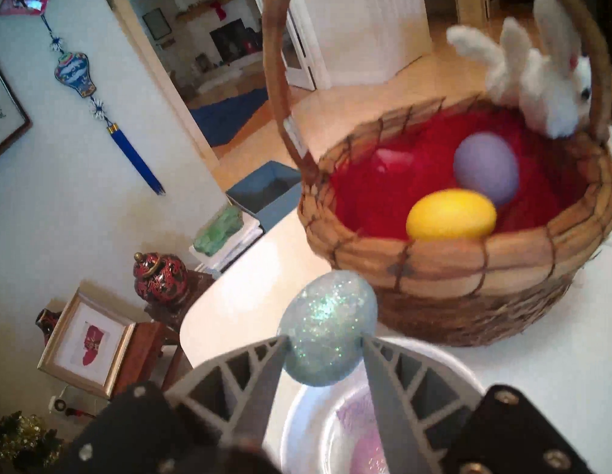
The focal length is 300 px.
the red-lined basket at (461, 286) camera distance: 14.2 cm
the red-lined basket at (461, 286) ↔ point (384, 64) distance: 329.1 cm
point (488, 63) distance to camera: 21.8 cm
